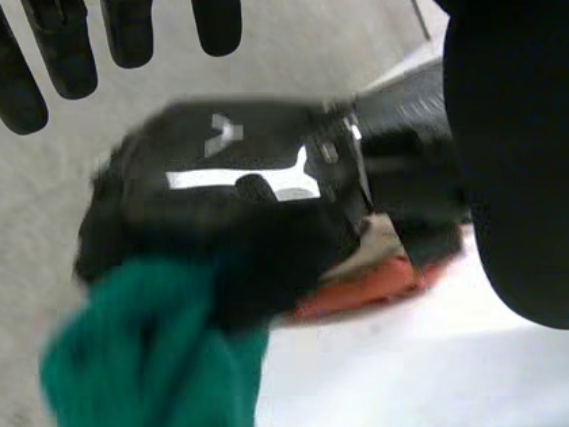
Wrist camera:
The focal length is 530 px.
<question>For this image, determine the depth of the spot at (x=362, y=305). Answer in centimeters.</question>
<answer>Approx. 65.0 cm</answer>
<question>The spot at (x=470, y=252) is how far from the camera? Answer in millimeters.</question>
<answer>Approx. 657 mm</answer>
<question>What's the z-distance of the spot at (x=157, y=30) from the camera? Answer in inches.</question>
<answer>Approx. 40.7 in</answer>
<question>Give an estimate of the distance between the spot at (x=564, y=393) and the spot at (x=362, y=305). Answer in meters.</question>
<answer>Approx. 0.283 m</answer>
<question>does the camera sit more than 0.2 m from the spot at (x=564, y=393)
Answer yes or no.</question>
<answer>Yes</answer>
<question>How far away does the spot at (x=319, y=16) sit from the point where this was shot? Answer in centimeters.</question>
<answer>Approx. 169.0 cm</answer>
